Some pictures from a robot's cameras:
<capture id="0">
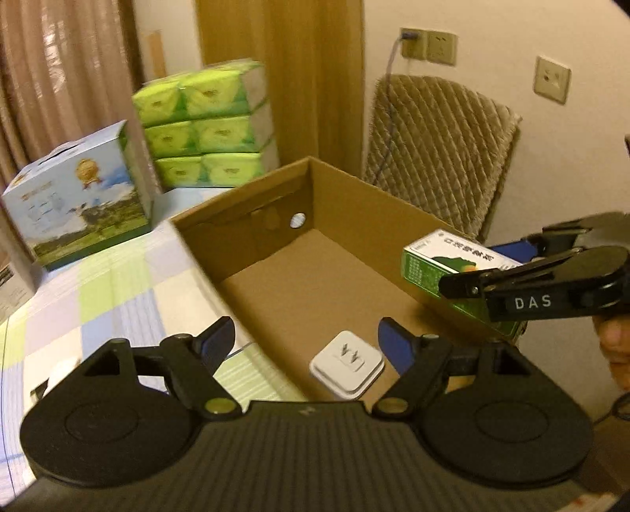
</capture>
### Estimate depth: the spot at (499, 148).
0.530 m

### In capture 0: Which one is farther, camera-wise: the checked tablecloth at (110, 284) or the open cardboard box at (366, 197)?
the checked tablecloth

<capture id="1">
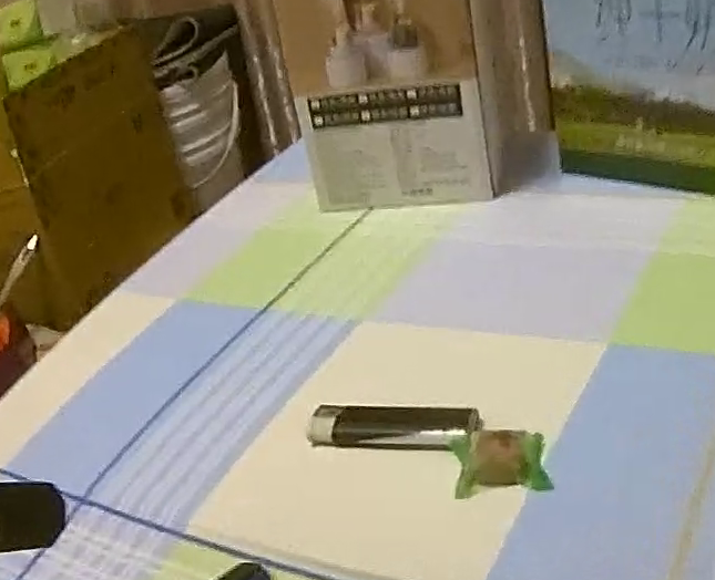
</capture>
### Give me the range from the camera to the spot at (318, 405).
0.433 m

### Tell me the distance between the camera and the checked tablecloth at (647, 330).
0.419 m

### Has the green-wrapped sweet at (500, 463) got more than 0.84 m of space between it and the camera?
no

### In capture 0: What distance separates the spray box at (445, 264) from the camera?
0.211 m

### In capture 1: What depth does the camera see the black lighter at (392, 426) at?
0.392 m

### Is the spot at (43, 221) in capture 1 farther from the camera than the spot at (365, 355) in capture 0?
yes

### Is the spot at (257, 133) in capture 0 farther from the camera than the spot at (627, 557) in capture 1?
yes

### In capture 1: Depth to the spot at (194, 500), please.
0.391 m

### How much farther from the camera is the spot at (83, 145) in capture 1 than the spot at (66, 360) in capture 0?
0.953 m

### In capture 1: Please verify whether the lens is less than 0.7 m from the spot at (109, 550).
yes

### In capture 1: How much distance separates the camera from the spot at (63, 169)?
1.214 m

